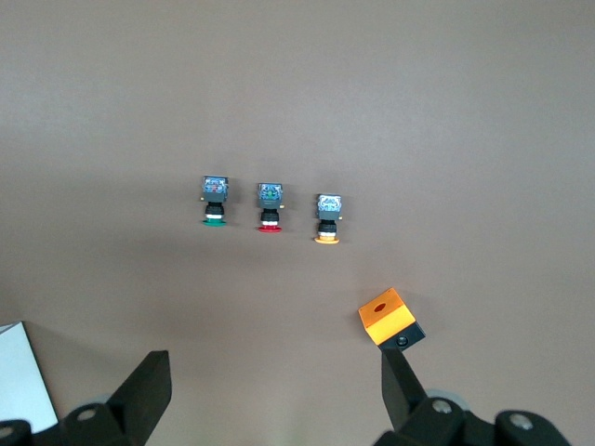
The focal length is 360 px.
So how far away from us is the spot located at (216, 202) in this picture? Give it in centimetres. 56.4 centimeters
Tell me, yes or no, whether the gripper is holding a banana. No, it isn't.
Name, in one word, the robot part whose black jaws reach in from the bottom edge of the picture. Gripper
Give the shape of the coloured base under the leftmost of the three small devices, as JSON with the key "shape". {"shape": "round"}
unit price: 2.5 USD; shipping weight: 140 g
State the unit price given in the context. 2.5 USD
